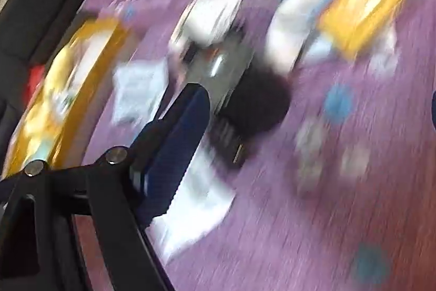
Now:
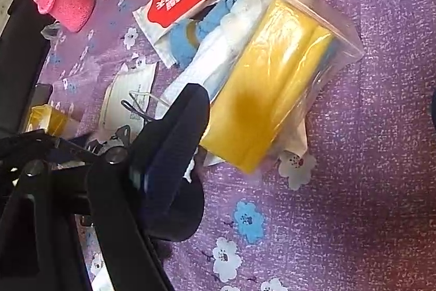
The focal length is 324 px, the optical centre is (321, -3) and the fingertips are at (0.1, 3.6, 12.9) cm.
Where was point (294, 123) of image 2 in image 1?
[387, 26]
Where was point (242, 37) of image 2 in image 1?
out of view
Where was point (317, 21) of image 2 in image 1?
out of view
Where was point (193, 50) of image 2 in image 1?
out of view
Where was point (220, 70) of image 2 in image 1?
out of view
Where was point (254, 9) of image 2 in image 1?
out of view
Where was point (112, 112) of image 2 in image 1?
[189, 30]
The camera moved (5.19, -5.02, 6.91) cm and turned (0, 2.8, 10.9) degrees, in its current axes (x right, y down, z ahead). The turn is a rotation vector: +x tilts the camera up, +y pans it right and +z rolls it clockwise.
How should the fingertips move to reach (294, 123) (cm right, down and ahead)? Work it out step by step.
Match in image 1: (387, 26)
Lens distortion: small
With the camera's turn undone = (387, 26) rotated by (0, -2.8, -10.9) degrees = (375, 14)
Parallax in y = 14 - 123 = -109 px
Pixels from centre = 14 - (-3) = 17 px
Depth = (focal length · move down - pixels from centre · move ahead) / parallax = (324 · (-5.02) - 17 · 6.91) / (-109) = (-1626.48 - 117.47) / (-109) = -1743.95 / (-109) = 16.0 cm
Right of the camera ≈ -1.4 cm
Down from the camera ≈ 6.6 cm
Offset = (right, down, depth) - fingertips = (-1.4, 6.6, 16.0) - (0.1, 3.6, 12.9) = (-1.5, 3.0, 3.1) cm
Between the fingers? no
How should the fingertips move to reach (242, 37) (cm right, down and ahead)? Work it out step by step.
Match in image 1: out of view, so can't triangulate
Depth by eye ≈ 16.8 cm
Right of the camera = (x - centre x) · depth / focal length = (242 - 321) · 16.8 / 324 = -4.1 cm
Down from the camera = (y - centre y) · depth / focal length = (37 - (-3)) · 16.8 / 324 = 2.1 cm
Offset = (right, down, depth) - fingertips = (-4.1, 2.1, 16.8) - (0.1, 3.6, 12.9) = (-4.2, -1.5, 3.9) cm
Between the fingers? no
